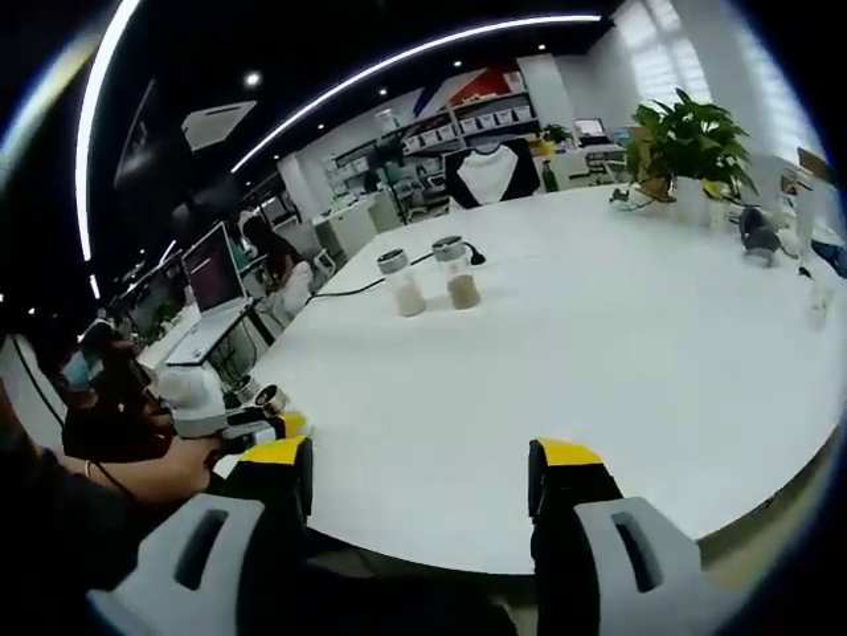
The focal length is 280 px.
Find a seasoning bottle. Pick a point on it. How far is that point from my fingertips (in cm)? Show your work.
Where the fingertips would meet: pixel (443, 430), depth ≈ 12.8 cm
Seasoning bottle: pixel (451, 252), depth ≈ 49.9 cm
Ahead = object depth - fingertip depth = 49.9 - 12.8 = 37.1 cm
Right of the fingertips ≈ 4.6 cm
Down from the fingertips ≈ -17.4 cm
Straight-line distance = √(ahead² + right² + down²) = √(37.1² + 4.6² + (-17.4)²) = 41.2 cm
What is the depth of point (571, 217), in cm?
73.7
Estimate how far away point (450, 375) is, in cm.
38.2
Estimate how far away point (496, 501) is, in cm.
20.8
